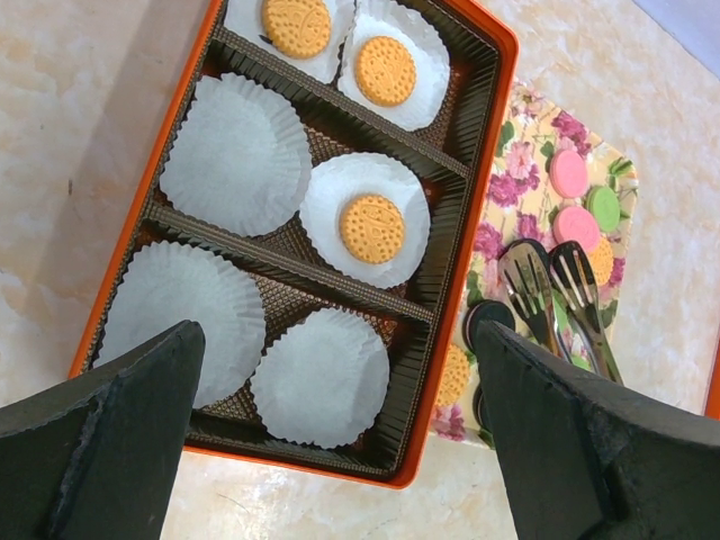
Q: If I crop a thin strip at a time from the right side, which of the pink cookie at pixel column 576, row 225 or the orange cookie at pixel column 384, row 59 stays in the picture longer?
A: the orange cookie
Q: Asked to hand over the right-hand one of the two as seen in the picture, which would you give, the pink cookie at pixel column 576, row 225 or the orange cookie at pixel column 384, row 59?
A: the pink cookie
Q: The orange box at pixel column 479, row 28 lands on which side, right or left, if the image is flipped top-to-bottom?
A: right
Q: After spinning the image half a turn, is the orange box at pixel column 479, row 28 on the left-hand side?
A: yes
